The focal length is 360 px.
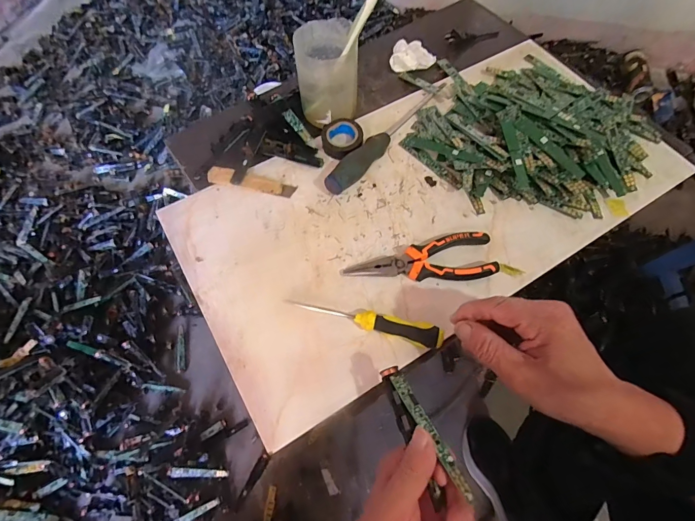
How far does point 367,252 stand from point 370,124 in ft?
0.62

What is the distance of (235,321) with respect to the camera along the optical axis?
0.36 m

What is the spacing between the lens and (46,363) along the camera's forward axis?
0.67m

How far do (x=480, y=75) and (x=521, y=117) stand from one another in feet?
0.41

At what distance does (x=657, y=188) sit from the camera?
0.44 m

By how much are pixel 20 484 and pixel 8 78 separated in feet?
3.63

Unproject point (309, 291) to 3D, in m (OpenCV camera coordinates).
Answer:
(-0.039, 0.032, 0.377)

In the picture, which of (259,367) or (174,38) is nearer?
(259,367)

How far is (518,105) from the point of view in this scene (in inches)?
17.89

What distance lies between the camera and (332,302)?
37.2cm

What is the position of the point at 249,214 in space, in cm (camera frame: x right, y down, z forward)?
(-11.2, -5.3, 41.7)

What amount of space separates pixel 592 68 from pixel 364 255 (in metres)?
1.11

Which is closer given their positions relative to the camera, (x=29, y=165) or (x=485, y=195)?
(x=485, y=195)

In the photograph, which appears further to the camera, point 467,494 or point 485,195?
point 485,195

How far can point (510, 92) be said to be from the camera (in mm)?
474

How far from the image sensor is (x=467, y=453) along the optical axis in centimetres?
68.5

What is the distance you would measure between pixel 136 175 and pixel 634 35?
1420 millimetres

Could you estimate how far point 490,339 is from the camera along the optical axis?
0.925 feet

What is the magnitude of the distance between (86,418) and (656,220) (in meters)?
1.29

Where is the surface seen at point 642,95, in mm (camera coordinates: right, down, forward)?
(808, -452, 998)

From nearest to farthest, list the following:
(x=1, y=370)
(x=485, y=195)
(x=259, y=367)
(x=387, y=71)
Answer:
(x=259, y=367) → (x=485, y=195) → (x=387, y=71) → (x=1, y=370)

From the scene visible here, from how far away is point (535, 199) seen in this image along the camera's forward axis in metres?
0.43

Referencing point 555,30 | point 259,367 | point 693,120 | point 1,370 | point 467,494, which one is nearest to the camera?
point 467,494
